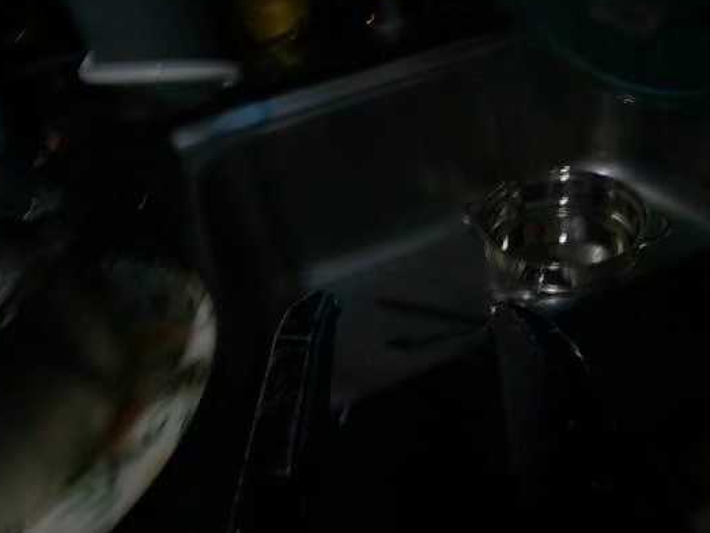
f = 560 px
From the camera, how far is point [267, 204]?
Options: 52.1 centimeters | 25.4 centimeters
52.1 centimeters
At what distance from the camera does point [401, 19] appear?
Options: 100.7 centimeters | 33.0 centimeters | 57.7 centimeters | 18.9 centimeters
57.7 centimeters
Looking at this photo, what's the depth of point [630, 219]?
Options: 150.7 centimeters | 91.7 centimeters | 55.8 centimeters | 247.9 centimeters
55.8 centimeters
If I'm looking through this camera, how far away is point [276, 249]?
Options: 54.6 centimeters | 27.5 centimeters
54.6 centimeters
Does point [542, 143] sit beyond the 30 centimeters mark from the camera?
Options: No | Yes
Yes
How far into the scene is point [376, 287], counting from the camera?
Options: 115.1 centimeters | 57.3 centimeters
57.3 centimeters
